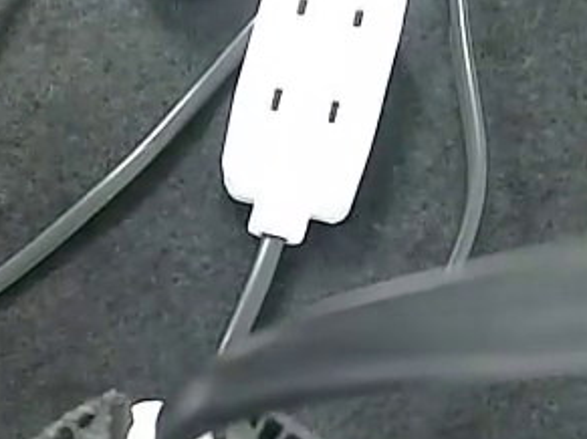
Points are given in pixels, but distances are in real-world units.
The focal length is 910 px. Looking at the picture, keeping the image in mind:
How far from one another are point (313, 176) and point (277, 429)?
0.242 ft

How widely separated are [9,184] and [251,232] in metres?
0.06

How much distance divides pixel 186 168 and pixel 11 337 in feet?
0.17

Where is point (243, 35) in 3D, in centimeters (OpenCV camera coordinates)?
(-1.2, -4.1, 21.1)

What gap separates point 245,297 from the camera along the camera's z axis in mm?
192

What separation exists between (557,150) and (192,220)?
8.1 centimetres

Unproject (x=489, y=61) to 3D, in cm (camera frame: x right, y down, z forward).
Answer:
(4.4, -3.5, 21.3)

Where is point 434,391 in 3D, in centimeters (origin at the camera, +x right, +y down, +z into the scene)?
(2.9, 3.5, 18.8)

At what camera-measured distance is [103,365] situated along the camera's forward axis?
0.19m

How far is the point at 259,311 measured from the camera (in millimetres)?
192

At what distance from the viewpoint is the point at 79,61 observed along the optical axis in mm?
213

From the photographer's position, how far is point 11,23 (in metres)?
0.22

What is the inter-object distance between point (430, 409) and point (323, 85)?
0.07 meters

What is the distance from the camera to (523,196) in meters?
0.20

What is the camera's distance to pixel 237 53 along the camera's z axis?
0.21 metres

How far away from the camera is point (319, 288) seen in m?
0.20

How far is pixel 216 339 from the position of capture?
191mm

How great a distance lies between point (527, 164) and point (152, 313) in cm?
8.7
